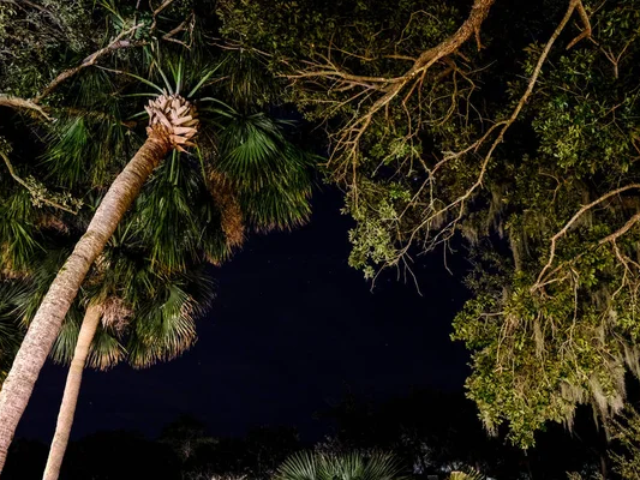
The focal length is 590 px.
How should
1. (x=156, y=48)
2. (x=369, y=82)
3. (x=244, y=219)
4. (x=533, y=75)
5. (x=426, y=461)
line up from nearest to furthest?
(x=533, y=75), (x=369, y=82), (x=156, y=48), (x=244, y=219), (x=426, y=461)

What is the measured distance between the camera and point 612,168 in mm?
6315

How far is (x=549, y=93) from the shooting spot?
615cm

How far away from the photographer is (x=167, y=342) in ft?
35.4

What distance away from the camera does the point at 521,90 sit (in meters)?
6.43

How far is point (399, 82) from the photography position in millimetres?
6074

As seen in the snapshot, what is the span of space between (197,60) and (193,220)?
2.55m

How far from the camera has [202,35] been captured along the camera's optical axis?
825cm

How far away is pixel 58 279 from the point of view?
588 cm

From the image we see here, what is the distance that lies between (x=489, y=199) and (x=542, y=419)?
384 cm

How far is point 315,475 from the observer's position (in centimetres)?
928

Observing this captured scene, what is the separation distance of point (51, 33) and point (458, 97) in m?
5.20

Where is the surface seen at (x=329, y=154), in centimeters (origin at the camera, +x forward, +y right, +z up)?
(761, 12, 110)

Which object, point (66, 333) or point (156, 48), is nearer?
point (156, 48)

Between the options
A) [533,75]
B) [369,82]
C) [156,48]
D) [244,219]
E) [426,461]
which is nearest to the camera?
[533,75]

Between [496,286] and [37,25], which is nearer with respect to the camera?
[37,25]

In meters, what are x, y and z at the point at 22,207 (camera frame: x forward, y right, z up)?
(8.30, -4.20, 0.47)

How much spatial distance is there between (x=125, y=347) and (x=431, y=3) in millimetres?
8739

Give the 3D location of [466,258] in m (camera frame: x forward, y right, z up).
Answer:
(9.44, 2.32, -0.29)

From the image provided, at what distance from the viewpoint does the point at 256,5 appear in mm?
6265

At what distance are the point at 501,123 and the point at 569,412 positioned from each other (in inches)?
169

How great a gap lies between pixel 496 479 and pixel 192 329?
17621mm
